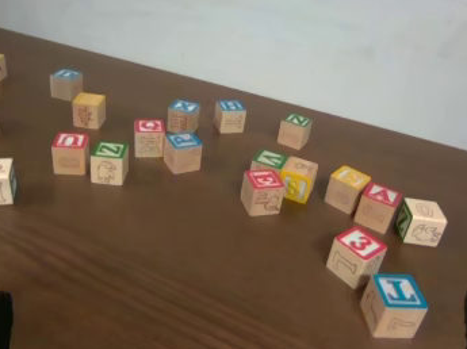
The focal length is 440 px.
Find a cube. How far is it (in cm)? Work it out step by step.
Pixel: (393, 305)
Edges: (360, 305), (427, 305)
Span in the image = 427 - 360 = 67 px
Actual span ≈ 4.4 cm
Depth = focal length · actual span / span in the image = 440 · 4.4 / 67 = 28.9 cm
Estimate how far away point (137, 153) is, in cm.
46.7
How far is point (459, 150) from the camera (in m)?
0.566
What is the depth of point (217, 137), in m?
0.526
